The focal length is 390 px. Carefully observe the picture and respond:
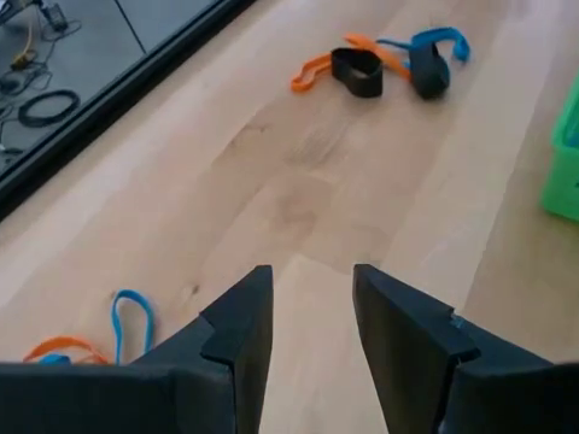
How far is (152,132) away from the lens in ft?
1.050

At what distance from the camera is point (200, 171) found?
284mm

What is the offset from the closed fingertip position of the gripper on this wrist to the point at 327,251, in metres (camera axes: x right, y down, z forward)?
(0.016, 0.000, 0.121)

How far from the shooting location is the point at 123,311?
222 millimetres

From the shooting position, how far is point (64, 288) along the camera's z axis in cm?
23.7

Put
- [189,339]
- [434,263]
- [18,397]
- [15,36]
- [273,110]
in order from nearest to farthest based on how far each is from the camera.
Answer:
[18,397], [189,339], [434,263], [273,110], [15,36]

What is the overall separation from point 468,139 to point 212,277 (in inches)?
7.65

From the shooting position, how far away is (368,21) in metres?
0.382

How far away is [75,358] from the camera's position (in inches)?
8.18

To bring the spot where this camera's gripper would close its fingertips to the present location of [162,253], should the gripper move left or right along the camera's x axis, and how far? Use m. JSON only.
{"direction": "left", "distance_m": 0.087}

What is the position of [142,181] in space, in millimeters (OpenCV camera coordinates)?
(-108, -26, 286)

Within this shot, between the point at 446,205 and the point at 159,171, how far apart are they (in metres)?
0.201

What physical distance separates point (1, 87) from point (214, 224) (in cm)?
238.8

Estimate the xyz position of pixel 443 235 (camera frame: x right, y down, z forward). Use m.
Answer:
(0.088, 0.011, 0.228)

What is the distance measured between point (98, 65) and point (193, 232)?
84.91 inches

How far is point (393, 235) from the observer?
0.232 meters

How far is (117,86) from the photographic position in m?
0.338

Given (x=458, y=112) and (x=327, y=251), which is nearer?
(x=327, y=251)

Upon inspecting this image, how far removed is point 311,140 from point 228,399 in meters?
0.249

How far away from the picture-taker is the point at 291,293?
0.217 metres

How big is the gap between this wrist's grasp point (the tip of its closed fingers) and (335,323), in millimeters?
102

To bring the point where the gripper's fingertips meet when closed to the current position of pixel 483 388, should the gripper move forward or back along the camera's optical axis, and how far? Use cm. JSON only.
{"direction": "back", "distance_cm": 5.9}

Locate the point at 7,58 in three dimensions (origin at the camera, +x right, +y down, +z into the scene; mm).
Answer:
(-1623, -915, 2189)

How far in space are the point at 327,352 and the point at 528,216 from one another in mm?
141

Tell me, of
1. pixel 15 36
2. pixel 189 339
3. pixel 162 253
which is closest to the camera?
pixel 189 339

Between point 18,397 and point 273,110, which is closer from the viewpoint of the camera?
point 18,397

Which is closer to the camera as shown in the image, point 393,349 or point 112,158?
point 393,349
